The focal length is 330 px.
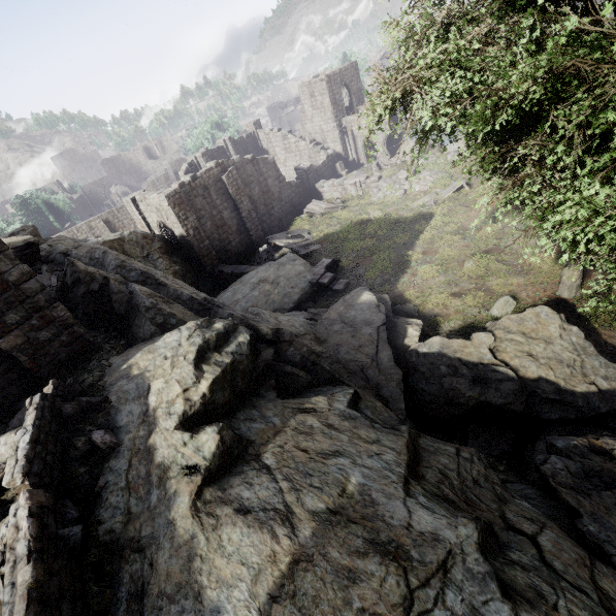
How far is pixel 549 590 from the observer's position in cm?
324

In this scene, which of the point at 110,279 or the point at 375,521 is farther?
the point at 110,279

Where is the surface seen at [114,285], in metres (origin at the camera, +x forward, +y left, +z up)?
(9.40, 5.60, 0.67)

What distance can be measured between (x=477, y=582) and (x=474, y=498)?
4.79ft

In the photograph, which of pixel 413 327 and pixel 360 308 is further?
pixel 360 308

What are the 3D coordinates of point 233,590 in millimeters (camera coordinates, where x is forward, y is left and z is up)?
(3344, 742, -2807)

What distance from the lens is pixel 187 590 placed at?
3.54m

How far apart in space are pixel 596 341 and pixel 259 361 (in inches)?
406

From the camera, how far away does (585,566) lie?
3611mm

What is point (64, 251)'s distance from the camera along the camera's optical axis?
607 inches

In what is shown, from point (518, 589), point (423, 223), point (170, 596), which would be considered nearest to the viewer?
point (518, 589)

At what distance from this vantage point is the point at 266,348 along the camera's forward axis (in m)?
9.14

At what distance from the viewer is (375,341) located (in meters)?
11.5

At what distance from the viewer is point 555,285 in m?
12.7

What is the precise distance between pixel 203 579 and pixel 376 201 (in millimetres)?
26310

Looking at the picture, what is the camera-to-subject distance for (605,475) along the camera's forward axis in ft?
16.5

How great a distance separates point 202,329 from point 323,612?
5761mm

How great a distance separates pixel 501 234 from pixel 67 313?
18.2 meters

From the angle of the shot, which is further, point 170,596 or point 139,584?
point 139,584

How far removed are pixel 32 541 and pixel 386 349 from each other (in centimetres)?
940

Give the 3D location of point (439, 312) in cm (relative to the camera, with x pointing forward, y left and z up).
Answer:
(1394, -548, -15)

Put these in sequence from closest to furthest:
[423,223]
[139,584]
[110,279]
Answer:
[139,584] < [110,279] < [423,223]

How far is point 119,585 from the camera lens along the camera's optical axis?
394 cm
